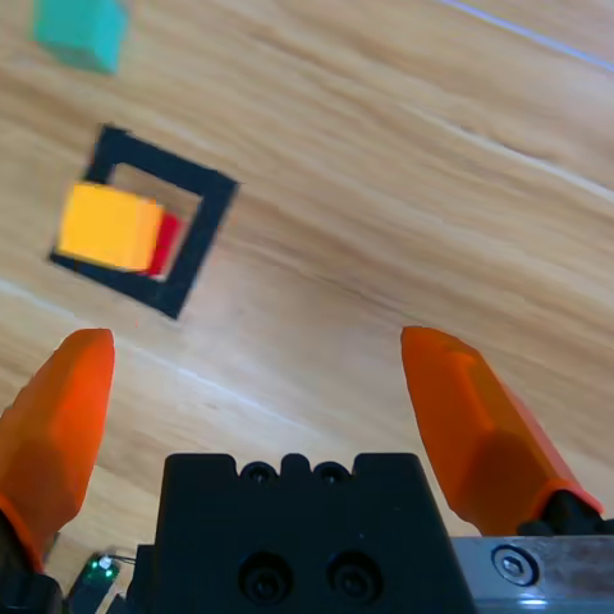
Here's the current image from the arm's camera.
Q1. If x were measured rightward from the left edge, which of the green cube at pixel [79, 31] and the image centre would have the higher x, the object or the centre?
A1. The centre.

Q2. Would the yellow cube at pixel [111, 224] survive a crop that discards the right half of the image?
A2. Yes.

